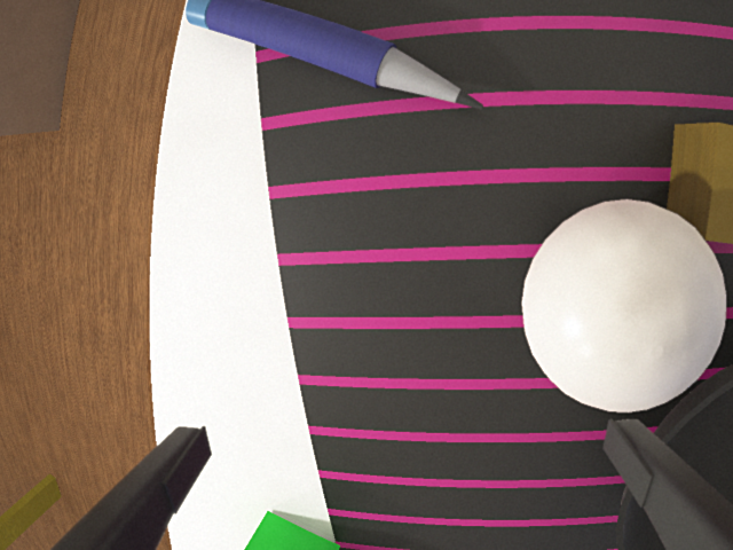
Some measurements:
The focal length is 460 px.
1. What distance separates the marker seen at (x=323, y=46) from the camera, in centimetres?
about 14.6 centimetres
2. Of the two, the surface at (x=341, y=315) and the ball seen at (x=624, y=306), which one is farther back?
the surface at (x=341, y=315)
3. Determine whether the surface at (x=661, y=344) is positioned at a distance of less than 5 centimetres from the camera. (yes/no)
no
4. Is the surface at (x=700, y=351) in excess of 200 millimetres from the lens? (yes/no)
no
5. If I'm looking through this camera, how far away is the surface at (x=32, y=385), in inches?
about 61.4 inches
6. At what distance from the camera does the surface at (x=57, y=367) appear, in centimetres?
about 145.7 centimetres
